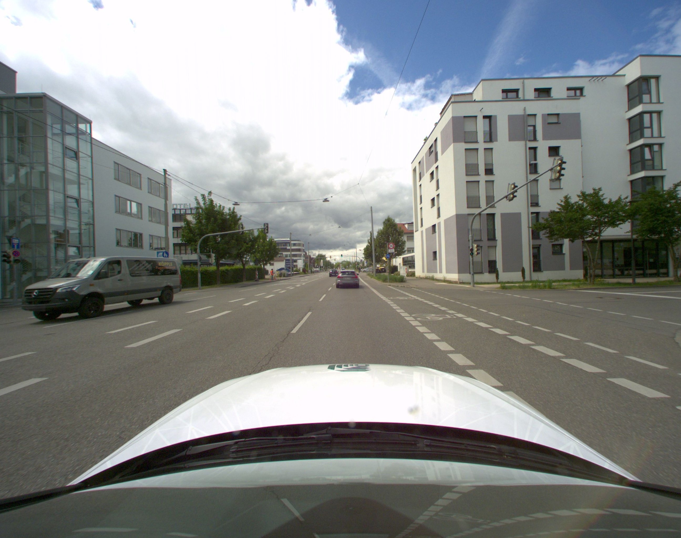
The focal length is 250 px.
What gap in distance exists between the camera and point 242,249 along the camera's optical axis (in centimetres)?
3440

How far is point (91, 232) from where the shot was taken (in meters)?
25.2

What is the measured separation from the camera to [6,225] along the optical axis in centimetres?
1788

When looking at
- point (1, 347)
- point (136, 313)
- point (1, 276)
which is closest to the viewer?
point (1, 347)

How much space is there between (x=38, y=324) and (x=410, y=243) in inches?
2218

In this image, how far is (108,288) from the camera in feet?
34.2

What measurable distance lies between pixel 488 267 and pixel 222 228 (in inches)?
1081

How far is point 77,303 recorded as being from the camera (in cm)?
967

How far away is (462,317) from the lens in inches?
297

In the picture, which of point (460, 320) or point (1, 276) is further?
point (1, 276)

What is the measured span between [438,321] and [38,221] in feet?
88.5

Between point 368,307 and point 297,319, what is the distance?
10.3ft

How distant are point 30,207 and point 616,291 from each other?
3958 centimetres

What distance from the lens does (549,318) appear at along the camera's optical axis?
23.7 ft

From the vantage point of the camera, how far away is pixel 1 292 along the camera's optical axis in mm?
17654

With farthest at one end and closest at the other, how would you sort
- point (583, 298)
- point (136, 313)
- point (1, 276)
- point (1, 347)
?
point (1, 276) → point (583, 298) → point (136, 313) → point (1, 347)

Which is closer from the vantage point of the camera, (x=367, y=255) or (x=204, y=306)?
(x=204, y=306)

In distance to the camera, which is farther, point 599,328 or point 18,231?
point 18,231

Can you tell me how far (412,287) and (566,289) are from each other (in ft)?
30.5

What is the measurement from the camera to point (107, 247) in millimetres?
26907

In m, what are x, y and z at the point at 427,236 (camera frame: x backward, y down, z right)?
(-29.64, -3.57, 9.60)

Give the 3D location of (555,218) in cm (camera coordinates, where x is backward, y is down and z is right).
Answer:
(-1752, -330, 1443)

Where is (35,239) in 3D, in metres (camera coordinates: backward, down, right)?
(-20.57, -2.23, -25.05)
